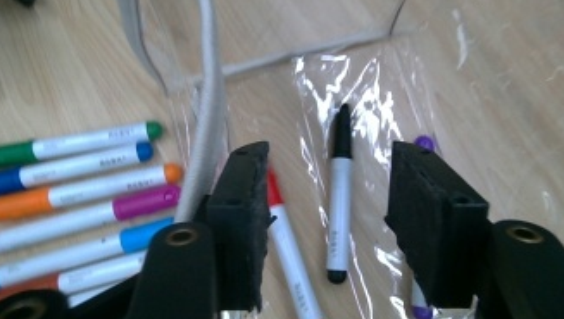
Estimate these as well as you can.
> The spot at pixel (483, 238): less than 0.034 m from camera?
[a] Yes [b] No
[b]
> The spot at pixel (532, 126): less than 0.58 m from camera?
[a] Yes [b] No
[a]
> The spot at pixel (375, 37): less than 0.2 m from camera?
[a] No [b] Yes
[a]
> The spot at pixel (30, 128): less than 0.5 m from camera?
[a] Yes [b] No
[a]
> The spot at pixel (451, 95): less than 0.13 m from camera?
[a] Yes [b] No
[b]
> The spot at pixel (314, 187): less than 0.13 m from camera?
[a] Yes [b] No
[b]
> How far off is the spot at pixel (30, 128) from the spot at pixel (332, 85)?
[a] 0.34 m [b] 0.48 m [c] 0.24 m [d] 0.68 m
[c]
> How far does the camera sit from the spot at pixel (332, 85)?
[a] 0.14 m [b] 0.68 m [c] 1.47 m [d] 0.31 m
[d]
